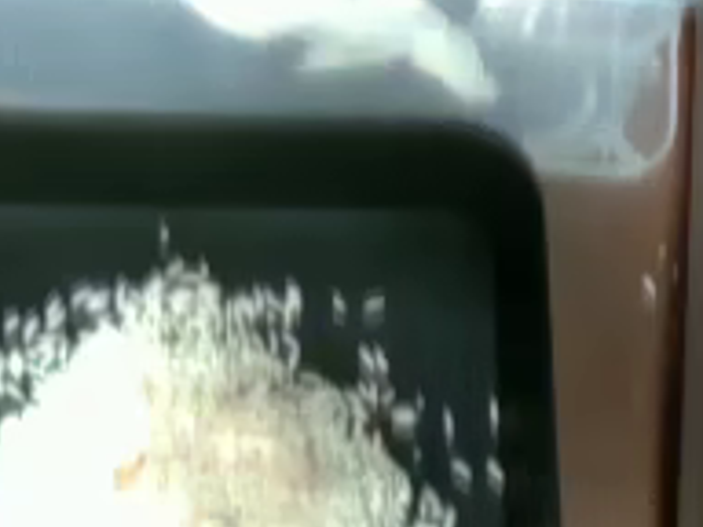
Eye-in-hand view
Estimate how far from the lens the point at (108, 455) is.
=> Approximately 33.1 centimeters.
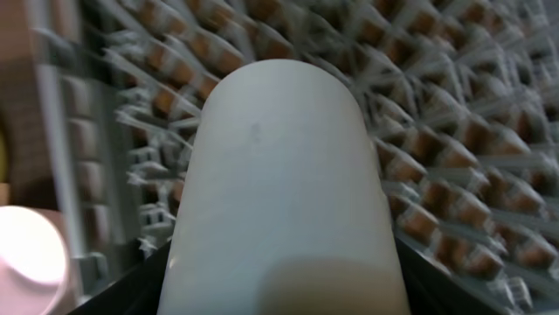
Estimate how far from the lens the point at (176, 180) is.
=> Approximately 30.5 centimeters.
